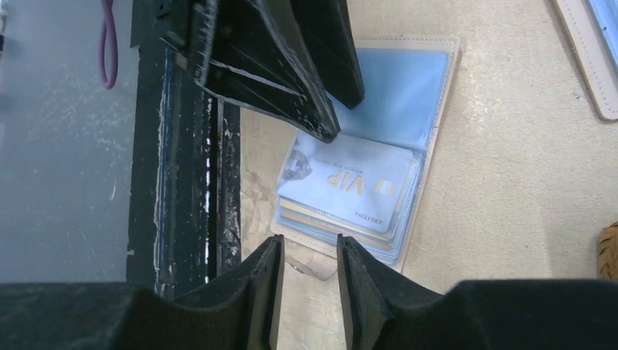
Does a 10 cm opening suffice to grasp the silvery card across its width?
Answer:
Yes.
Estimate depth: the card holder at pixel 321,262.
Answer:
Approximately 23.2 cm.
